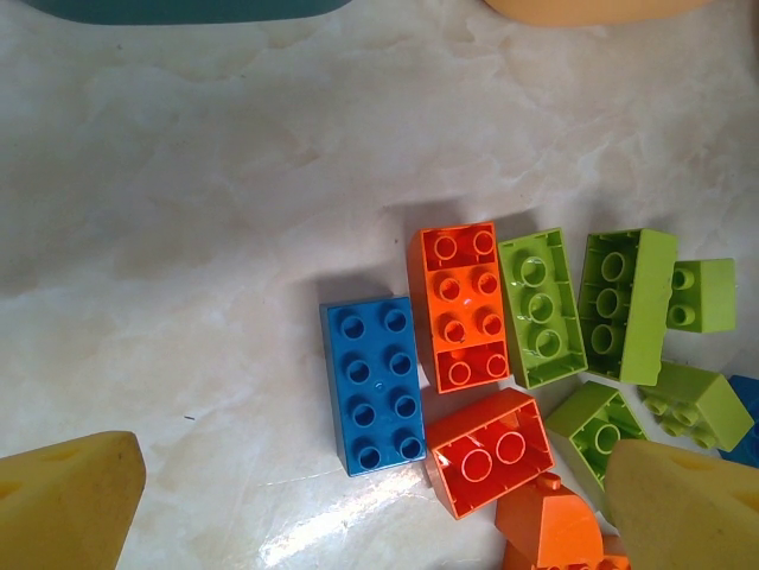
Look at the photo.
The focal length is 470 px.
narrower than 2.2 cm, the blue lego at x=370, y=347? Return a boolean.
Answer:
False
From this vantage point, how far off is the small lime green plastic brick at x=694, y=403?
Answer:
~19.9 cm.
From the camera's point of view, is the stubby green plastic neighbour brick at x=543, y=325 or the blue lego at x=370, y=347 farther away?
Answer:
The stubby green plastic neighbour brick.
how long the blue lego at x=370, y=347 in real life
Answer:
~6.2 cm.
